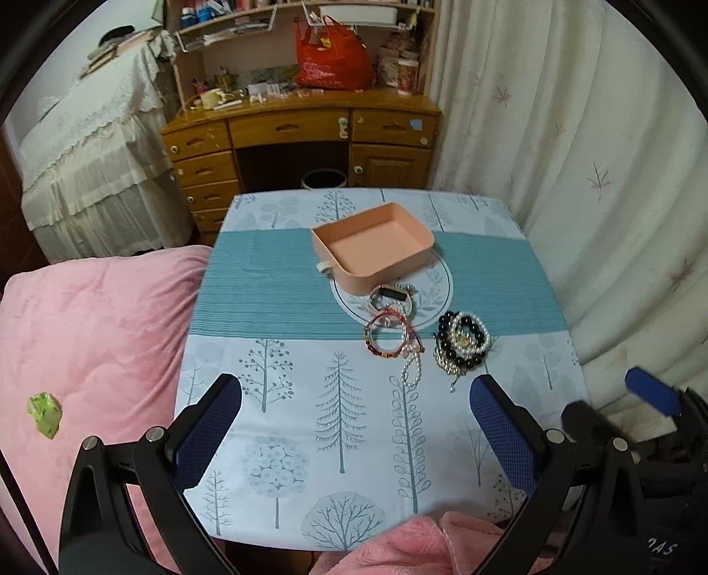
the empty pink tray at 418,235 distance from viewpoint (cm) = 47.5
depth of the wooden desk at 301,133 (cm) = 91.5
the point at 379,143 depth value (cm) = 96.3
the point at 376,397 distance from viewpoint (cm) = 33.7
nearer the camera, the point at 305,137 or the small table at 283,398 = small table at 283,398
